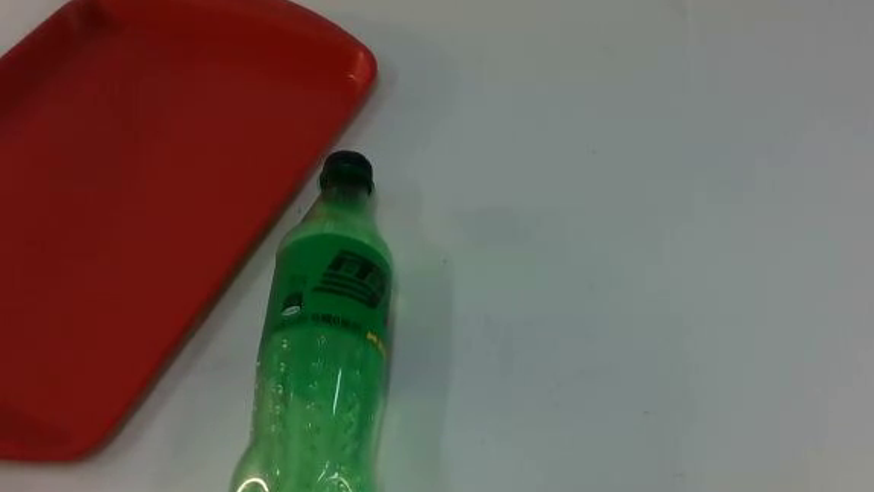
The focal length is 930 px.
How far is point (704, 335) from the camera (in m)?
0.491
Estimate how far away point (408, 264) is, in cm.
53.4
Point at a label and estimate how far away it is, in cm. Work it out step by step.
Location: (332, 281)
Endpoints: (273, 281), (388, 299)
Span in pixels = √((388 - 273)² + (299 - 281)²) = 116 px
Real span ≈ 5.8 cm
Distance = focal length × real span / span in pixels = 930 × 5.8 / 116 = 46.5 cm
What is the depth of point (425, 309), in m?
0.511
